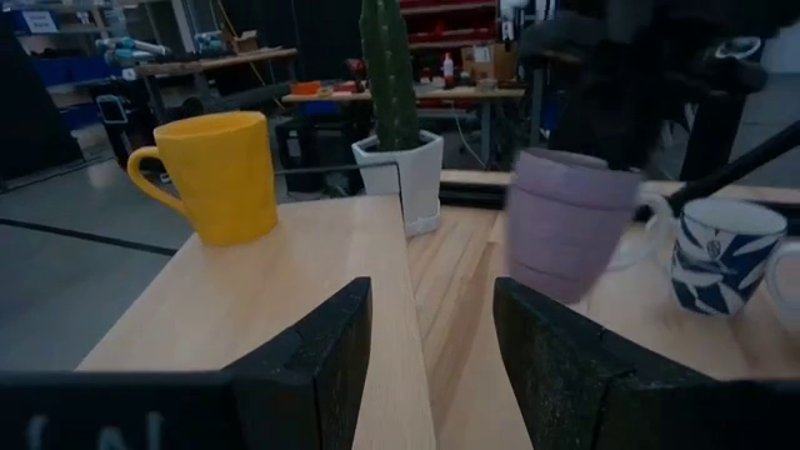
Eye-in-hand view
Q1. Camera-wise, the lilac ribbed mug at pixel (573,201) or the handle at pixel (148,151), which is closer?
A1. The lilac ribbed mug.

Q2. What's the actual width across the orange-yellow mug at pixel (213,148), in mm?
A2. 109 millimeters.

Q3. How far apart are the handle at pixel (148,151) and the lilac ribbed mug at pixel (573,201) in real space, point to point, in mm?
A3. 327 millimeters.

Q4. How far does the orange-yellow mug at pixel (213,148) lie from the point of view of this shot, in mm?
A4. 303 millimeters.

